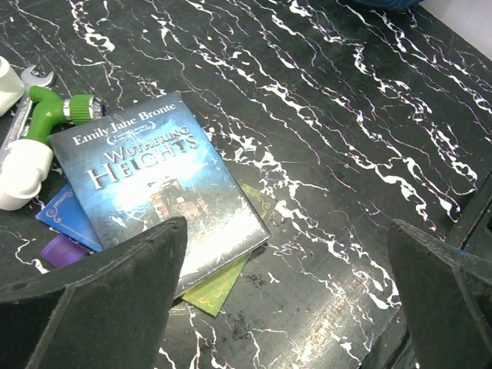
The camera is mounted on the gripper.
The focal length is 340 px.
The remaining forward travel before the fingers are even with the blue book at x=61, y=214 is 4.5 inches.
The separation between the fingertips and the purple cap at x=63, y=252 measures 11.3 inches.
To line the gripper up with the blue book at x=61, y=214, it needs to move 9.2 inches to the left.
